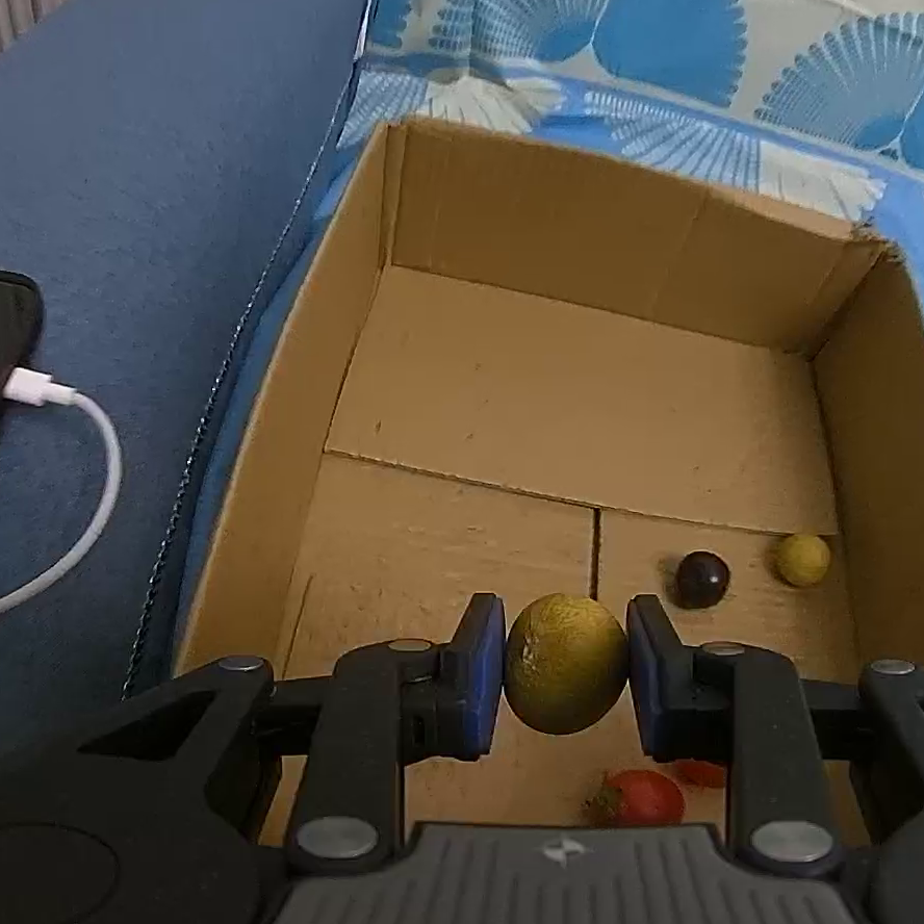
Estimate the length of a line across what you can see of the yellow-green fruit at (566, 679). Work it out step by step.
Physical span ≈ 2.5 cm
Edges: (566, 594), (566, 734)
Span in the image = 734 - 594 = 140 px
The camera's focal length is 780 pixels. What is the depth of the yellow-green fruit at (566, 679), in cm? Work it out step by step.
Depth = focal length × physical span / span in the image = 780 × 2.5 / 140 = 13.9 cm
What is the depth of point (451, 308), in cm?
41.6
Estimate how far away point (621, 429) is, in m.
0.398
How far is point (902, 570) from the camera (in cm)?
32.7
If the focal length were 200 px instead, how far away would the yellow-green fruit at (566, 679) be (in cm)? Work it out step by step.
Depth = focal length × physical span / span in the image = 200 × 2.5 / 140 = 3.6 cm
